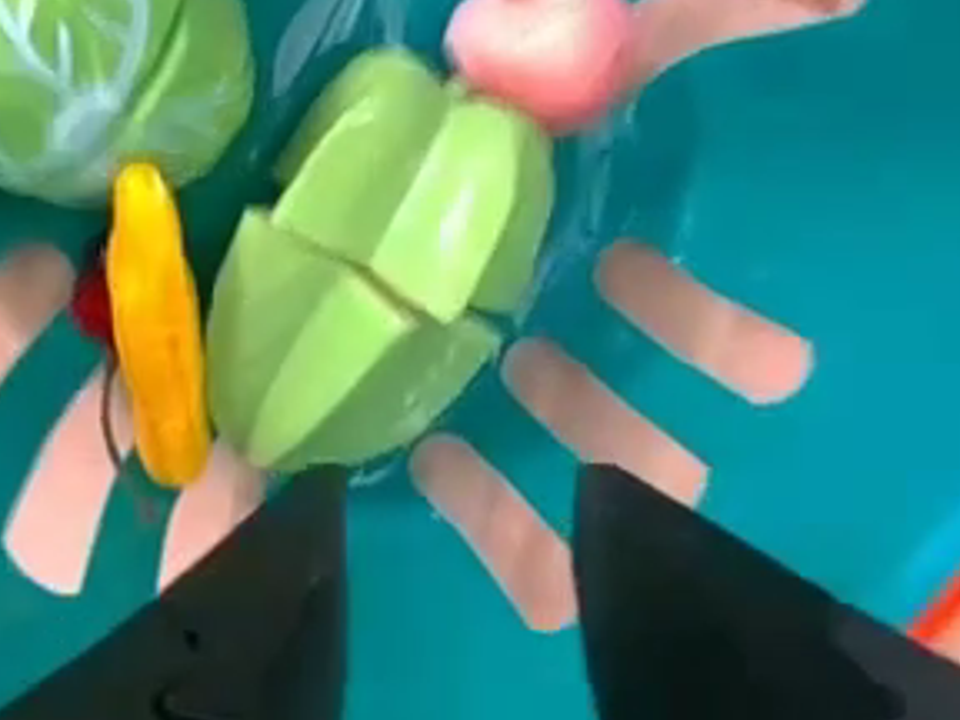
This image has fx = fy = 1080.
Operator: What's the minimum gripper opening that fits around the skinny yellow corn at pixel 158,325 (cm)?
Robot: approximately 1.3 cm
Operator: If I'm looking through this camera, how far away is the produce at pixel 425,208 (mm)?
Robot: approximately 164 mm
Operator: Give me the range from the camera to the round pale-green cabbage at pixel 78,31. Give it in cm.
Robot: approximately 14.6 cm
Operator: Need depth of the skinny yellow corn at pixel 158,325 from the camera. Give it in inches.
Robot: approximately 6.6 in
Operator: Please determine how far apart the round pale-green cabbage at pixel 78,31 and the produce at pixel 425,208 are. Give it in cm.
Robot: approximately 5.5 cm
